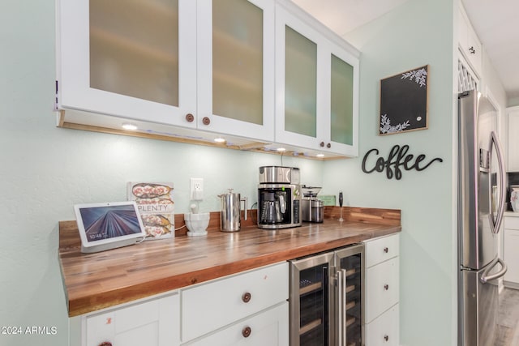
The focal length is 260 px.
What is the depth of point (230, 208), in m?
1.59
